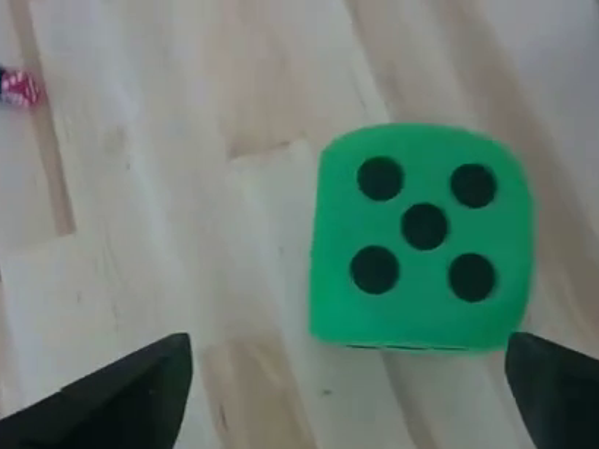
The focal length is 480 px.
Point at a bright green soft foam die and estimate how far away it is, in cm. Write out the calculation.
Pixel: (424, 209)
Edge pixels: (417, 347), (428, 125)
Size in pixels = √((428 - 417)² + (347 - 125)²) = 222 px
Actual size ≈ 7.8 cm
Depth = focal length · actual size / size in pixels = 480 · 7.8 / 222 = 16.9 cm
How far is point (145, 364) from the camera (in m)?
0.085
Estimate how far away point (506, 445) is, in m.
0.221
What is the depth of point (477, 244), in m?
0.159
